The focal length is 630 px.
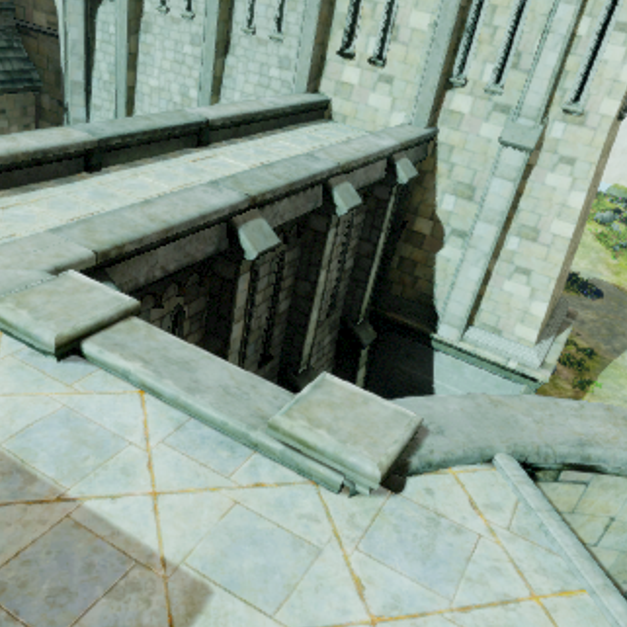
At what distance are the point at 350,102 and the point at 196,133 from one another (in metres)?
6.16

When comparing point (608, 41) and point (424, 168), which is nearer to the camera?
point (608, 41)

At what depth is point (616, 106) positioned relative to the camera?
1522 cm

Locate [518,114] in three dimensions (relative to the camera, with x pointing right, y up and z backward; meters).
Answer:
(4.93, 4.74, -15.91)

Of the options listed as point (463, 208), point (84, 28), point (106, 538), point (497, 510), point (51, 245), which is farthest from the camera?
point (84, 28)

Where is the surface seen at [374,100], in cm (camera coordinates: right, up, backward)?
(161, 574, -1778)

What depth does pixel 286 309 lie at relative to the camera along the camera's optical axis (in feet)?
44.4

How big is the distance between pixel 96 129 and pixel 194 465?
8553 millimetres

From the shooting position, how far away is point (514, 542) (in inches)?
183

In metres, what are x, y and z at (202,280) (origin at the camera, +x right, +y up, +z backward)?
(-1.80, 0.49, -10.00)

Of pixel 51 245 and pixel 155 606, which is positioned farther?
pixel 51 245

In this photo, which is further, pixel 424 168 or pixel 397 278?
pixel 397 278

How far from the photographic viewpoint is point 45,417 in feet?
16.0

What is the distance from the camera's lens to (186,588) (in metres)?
3.74

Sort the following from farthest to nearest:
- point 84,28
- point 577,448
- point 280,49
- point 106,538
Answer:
1. point 84,28
2. point 280,49
3. point 577,448
4. point 106,538

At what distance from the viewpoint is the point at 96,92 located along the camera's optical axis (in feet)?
72.5

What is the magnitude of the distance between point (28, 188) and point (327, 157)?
558cm

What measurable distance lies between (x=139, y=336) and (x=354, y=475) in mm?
2536

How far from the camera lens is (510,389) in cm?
1804

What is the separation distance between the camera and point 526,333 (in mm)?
17533

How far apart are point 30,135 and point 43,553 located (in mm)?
8523

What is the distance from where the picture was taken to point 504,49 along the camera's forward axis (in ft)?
52.3

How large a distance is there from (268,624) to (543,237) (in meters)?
14.9
